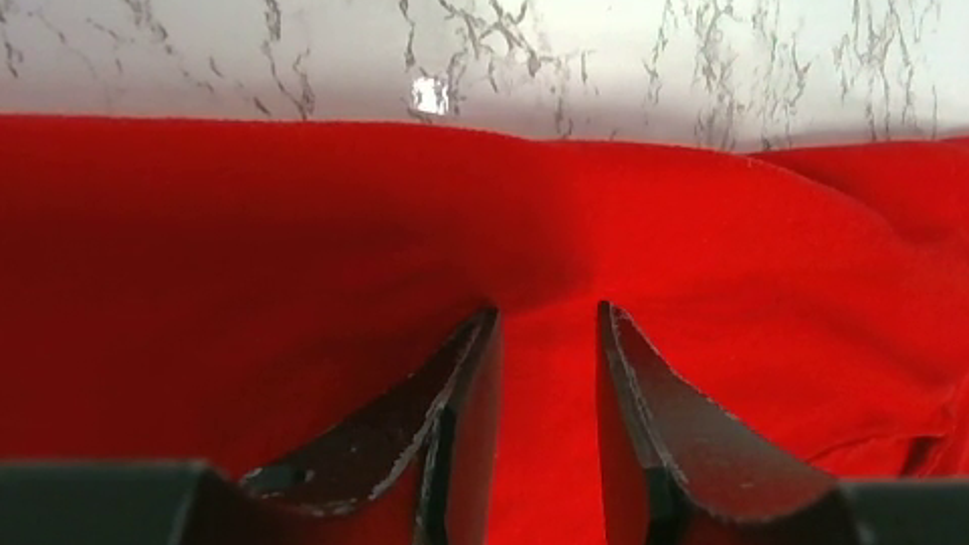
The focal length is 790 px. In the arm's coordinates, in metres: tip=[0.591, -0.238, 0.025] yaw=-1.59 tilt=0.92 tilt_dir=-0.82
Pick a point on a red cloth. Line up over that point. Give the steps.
Red cloth: at (118, 285)
Spot straight below the gripper: (522, 319)
Gap right in the image ~ -0.068 m
Gap up in the image ~ 0.025 m
Image right, in the arm's axes = (cos(yaw), sin(yaw)) = (cos(-1.59), sin(-1.59)) = (-0.019, -1.000)
Image up, in the arm's axes = (-sin(yaw), cos(yaw)) = (1.000, -0.019)
Move = gap right * image right + gap up * image up = -0.068 * (-0.019, -1.000) + 0.025 * (1.000, -0.019) = (0.026, 0.068) m
Goal = tip + move = (0.591, -0.238) + (0.026, 0.068) = (0.617, -0.170) m
Distance to move = sqrt(0.026**2 + 0.068**2) = 0.073 m
Lined up to begin with (within 0.02 m)? 0.073 >= 0.02, so no
